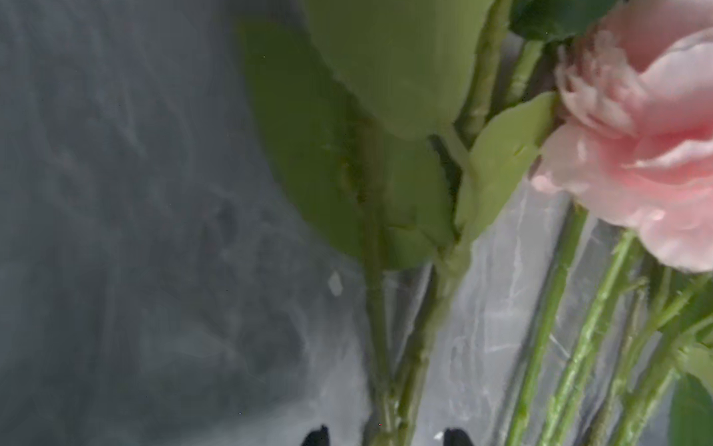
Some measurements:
* **range to point [30, 261] (inches):** 2.9
* **pink peony in view:** Yes
